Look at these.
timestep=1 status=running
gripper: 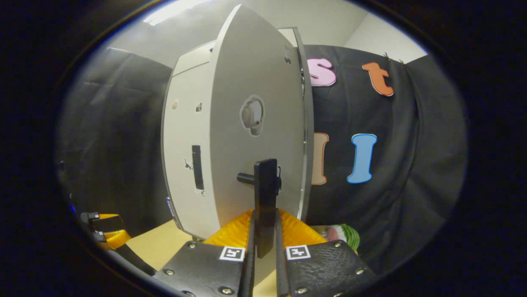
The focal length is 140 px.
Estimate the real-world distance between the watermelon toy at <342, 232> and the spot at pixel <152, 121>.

141.9 cm

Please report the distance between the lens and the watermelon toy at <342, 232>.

47.7 cm

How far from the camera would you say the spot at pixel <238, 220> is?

10.9 cm

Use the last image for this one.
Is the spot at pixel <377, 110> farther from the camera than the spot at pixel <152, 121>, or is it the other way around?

the spot at pixel <152, 121>

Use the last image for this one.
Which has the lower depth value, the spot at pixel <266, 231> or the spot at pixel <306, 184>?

the spot at pixel <266, 231>

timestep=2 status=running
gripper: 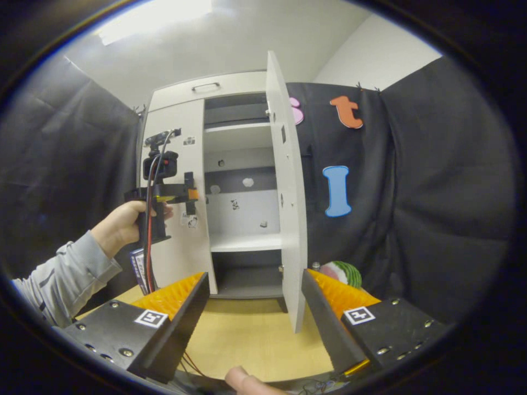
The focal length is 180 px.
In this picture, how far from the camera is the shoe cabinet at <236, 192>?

86.2 cm

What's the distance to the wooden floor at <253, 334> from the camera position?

41.2 cm

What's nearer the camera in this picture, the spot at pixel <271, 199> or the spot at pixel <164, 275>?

the spot at pixel <164, 275>

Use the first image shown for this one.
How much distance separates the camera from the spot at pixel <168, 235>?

53.2 cm

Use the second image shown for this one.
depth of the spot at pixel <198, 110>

54.4 cm

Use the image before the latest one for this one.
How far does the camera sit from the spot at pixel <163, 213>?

71.4 cm

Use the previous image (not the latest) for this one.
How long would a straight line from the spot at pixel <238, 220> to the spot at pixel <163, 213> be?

107.2 cm

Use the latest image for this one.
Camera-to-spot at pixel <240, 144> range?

75.1 cm

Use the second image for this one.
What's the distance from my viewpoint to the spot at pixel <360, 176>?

90.0 cm

